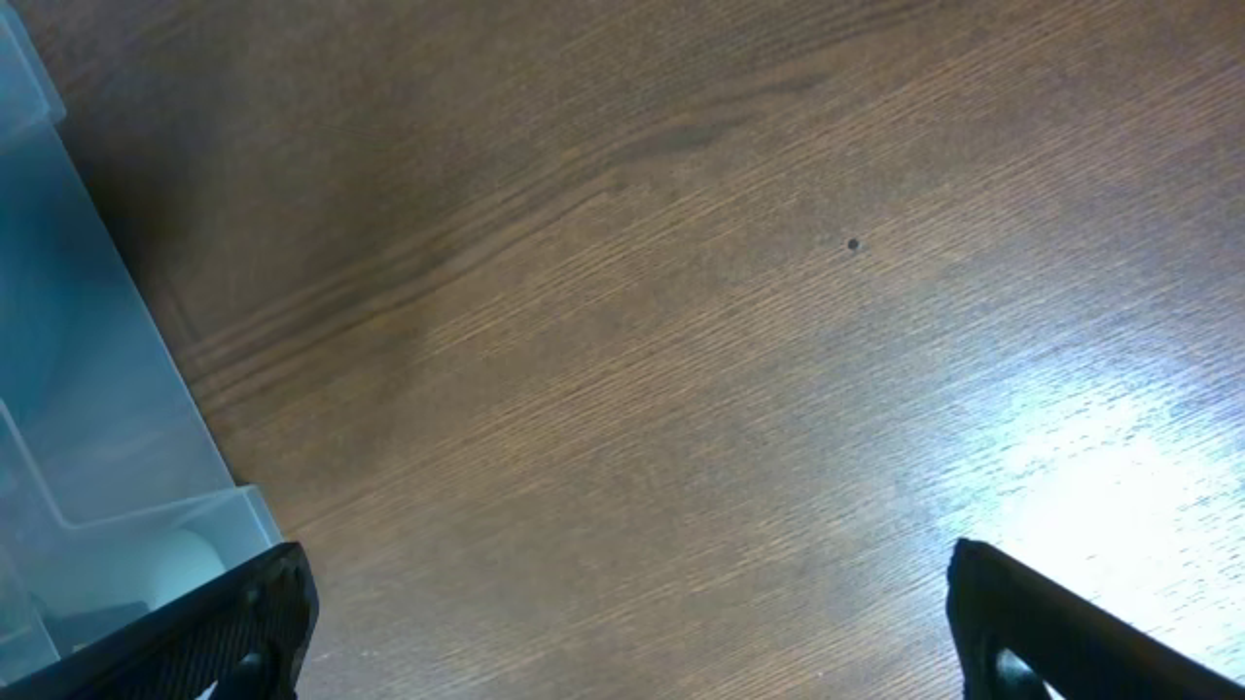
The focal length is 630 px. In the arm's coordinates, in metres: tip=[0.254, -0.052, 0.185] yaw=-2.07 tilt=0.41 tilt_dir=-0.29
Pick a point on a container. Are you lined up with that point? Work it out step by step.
Container: pixel (84, 564)
Going straight down, the gripper lands at: (657, 414)
Offset right in the picture ≈ -0.209 m
Offset up in the picture ≈ -0.049 m
Picture right, in the arm's axes = (cos(yaw), sin(yaw)) = (cos(-2.07), sin(-2.07)) = (-0.479, -0.878)
Picture up, in the arm's axes = (-sin(yaw), cos(yaw)) = (0.878, -0.479)
Move = offset right * picture right + offset up * picture up = -0.209 * (-0.479, -0.878) + (-0.049) * (0.878, -0.479) = (0.057, 0.207) m
Target = tip + move = (0.254, -0.052) + (0.057, 0.207) = (0.311, 0.155) m
Length of the move = sqrt(0.057^2 + 0.207^2) = 0.215 m
Lined up (within 0.02 m)? 0.215 >= 0.02, so no
